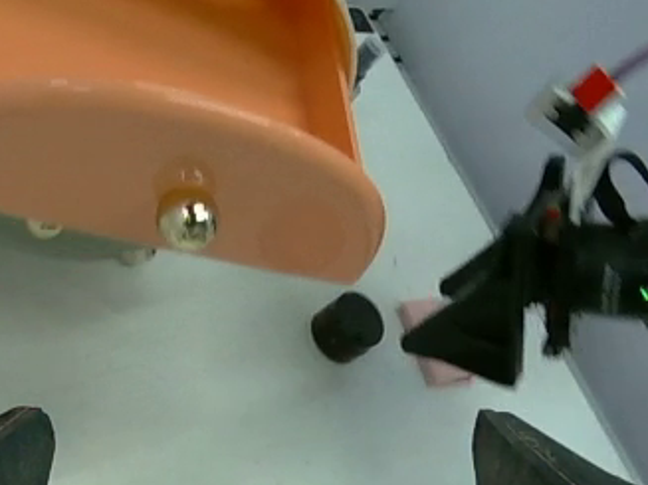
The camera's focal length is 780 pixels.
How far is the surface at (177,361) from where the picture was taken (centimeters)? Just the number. 49.5
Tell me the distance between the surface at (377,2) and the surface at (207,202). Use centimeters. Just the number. 68.5
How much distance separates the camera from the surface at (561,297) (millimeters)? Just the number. 444
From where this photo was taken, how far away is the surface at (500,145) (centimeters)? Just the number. 86.7
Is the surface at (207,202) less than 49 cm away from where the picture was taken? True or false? true
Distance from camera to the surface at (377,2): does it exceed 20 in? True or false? true
